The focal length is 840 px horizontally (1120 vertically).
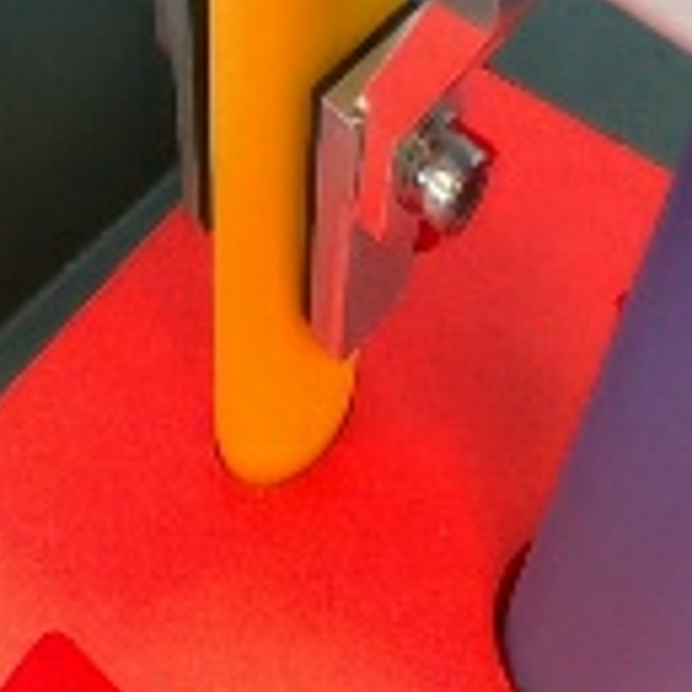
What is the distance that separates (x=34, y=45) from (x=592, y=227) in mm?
159

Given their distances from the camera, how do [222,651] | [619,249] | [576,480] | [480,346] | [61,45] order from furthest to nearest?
[61,45] > [619,249] > [480,346] > [222,651] > [576,480]

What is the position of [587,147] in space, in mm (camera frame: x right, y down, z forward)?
(64, -39, 233)

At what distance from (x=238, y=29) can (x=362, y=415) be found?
7.5 cm

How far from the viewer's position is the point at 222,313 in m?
0.158

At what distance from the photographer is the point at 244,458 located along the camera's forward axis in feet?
0.538

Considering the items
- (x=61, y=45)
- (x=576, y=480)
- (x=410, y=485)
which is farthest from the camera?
(x=61, y=45)

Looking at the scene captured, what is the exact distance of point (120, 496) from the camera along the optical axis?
0.532ft

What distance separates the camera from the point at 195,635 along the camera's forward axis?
0.489 feet

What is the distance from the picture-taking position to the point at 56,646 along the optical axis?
5.86 inches

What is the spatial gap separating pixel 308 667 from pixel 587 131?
14.2 cm

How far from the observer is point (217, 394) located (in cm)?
16.5

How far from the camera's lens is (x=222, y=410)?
164mm

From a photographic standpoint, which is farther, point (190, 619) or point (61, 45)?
point (61, 45)

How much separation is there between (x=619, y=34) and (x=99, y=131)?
0.181 m

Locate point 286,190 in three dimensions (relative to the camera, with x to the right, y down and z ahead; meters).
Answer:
(-0.010, -0.019, 0.138)

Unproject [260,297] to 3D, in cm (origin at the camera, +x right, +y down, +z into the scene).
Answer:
(-1.6, -0.6, 15.1)

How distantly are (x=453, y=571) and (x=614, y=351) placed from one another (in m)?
0.059

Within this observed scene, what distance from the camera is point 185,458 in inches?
6.64

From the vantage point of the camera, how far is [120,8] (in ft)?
0.851

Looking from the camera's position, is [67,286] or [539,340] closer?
[539,340]

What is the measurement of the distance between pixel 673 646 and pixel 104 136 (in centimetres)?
20.5
